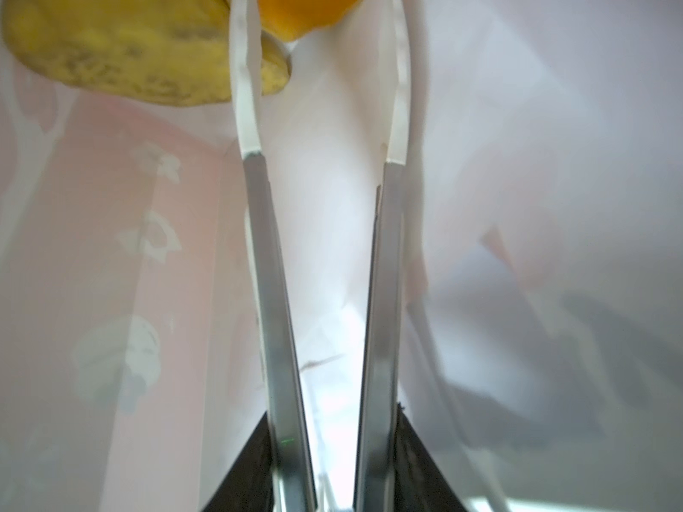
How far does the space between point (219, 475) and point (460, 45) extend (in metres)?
0.365

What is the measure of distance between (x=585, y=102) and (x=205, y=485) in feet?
1.319

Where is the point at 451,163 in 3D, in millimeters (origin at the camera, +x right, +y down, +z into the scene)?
(41, -32, 108)

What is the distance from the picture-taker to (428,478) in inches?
2.53

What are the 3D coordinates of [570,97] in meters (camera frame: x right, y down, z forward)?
(0.068, -0.044, 0.087)

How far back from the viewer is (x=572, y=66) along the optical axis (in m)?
0.087

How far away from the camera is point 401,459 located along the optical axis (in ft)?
0.227

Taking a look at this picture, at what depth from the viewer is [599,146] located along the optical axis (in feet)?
0.274

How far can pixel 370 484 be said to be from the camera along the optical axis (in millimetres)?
72

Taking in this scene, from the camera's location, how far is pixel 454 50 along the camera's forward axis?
108 mm

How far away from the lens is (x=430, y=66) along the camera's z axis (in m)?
0.114

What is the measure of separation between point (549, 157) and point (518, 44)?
37 millimetres

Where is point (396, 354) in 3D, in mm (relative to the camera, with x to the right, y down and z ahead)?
(18, 30, 92)

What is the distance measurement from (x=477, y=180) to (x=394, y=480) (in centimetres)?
8.9

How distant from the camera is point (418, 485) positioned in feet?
0.202

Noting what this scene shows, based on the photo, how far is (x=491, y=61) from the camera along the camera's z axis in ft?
0.328
